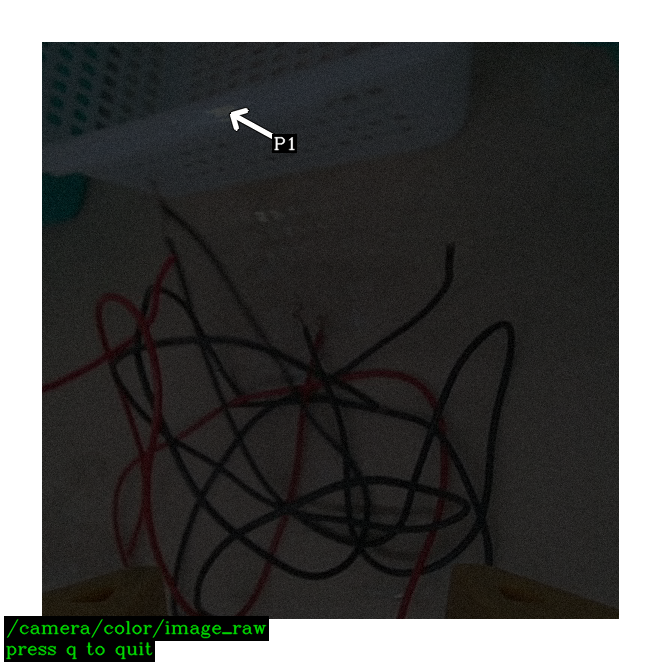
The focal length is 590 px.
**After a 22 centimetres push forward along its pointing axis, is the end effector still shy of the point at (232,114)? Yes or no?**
No.

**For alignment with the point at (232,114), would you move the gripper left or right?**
left

